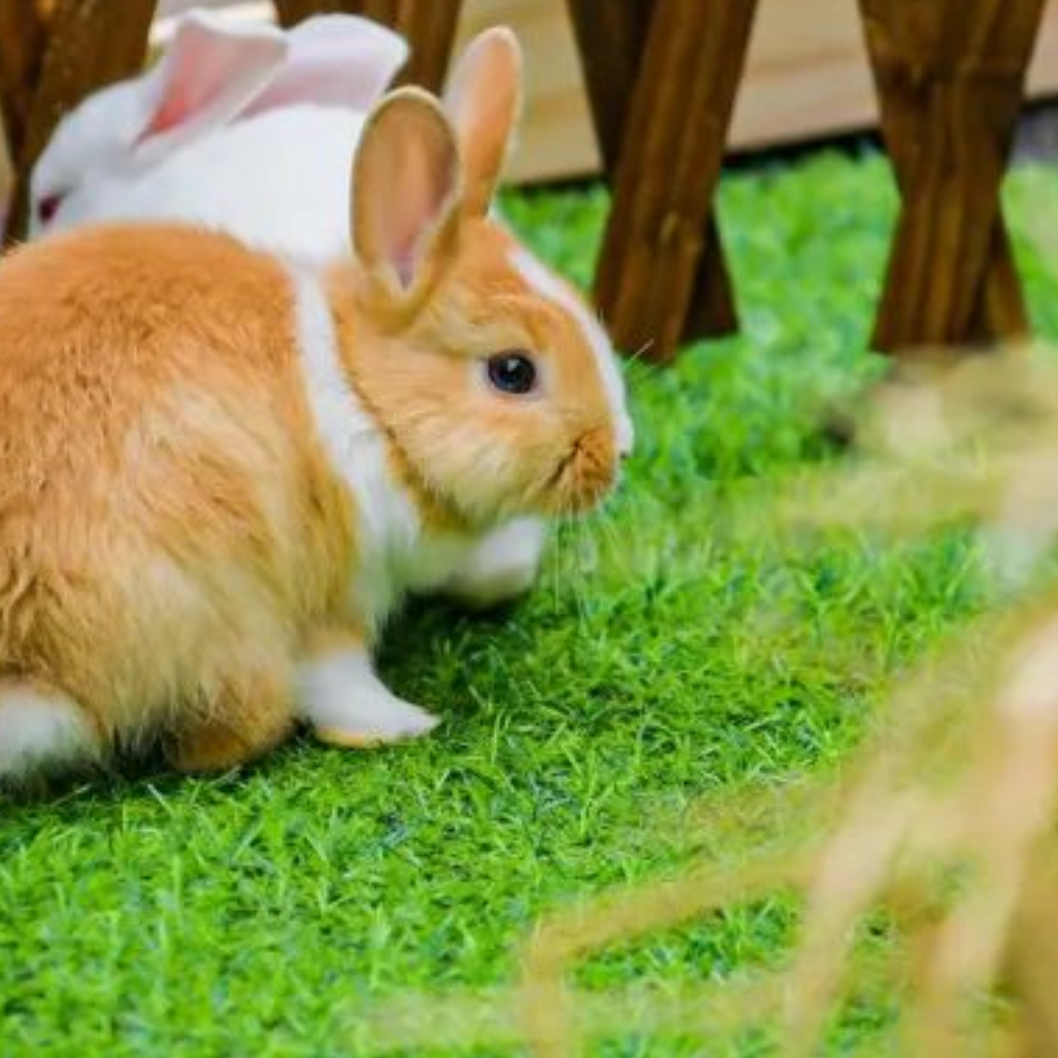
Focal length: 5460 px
Tell me if the white rabbit at (269,191) is wider than 0.19 feet. Return a boolean.

true

